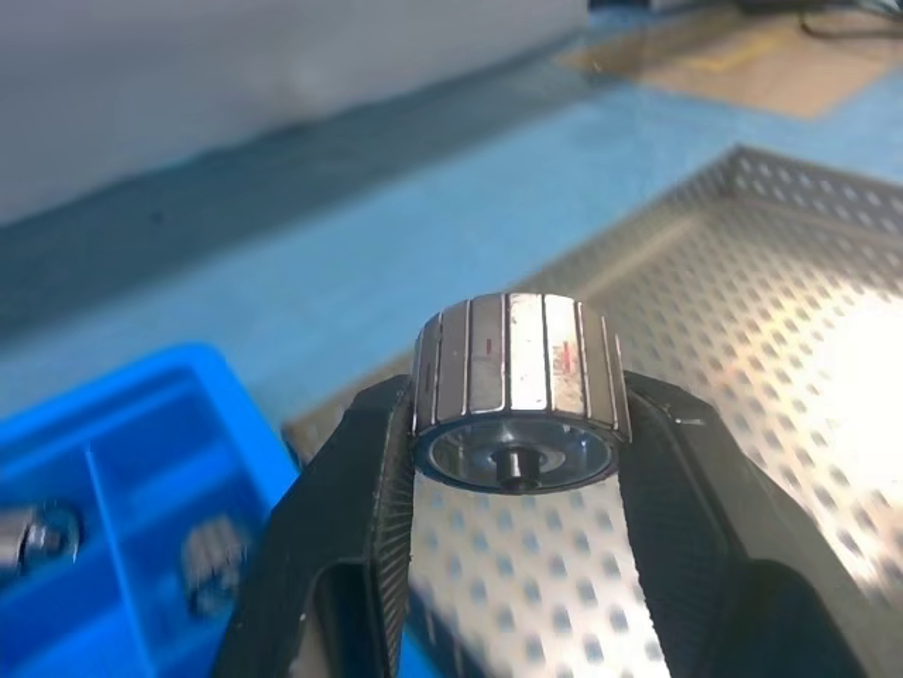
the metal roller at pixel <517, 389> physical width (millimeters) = 36
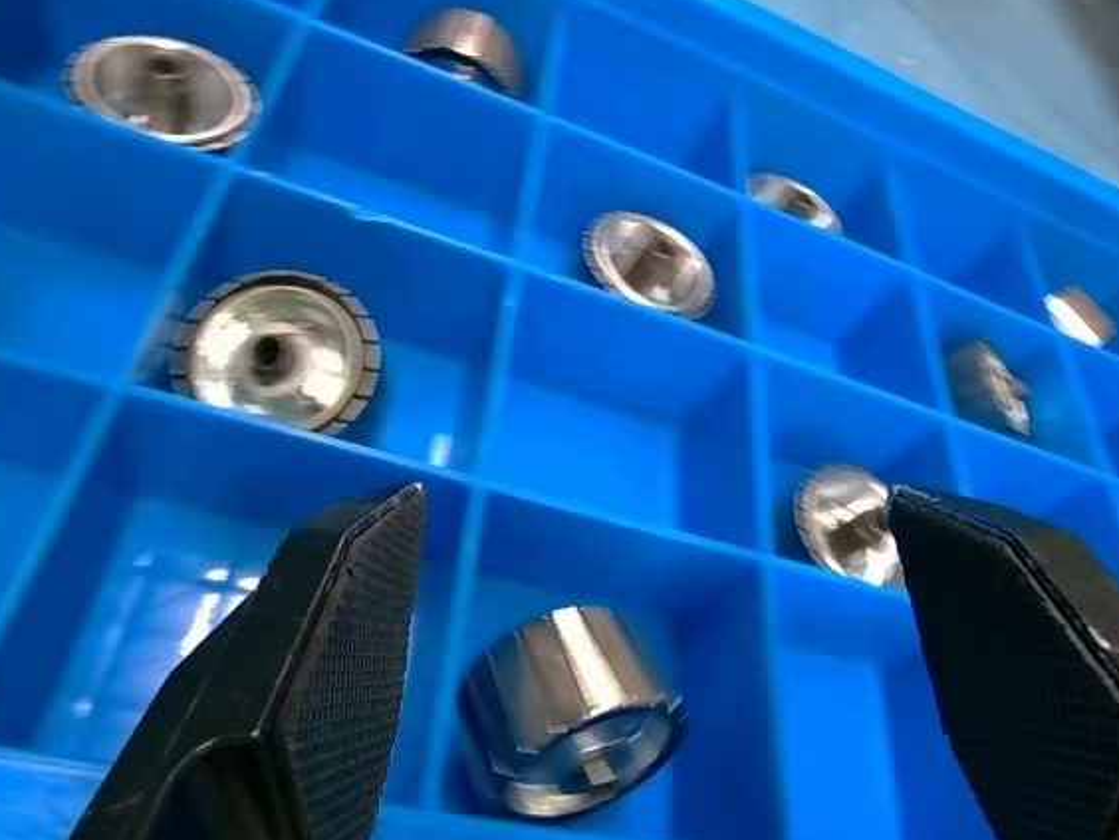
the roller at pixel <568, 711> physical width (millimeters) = 31
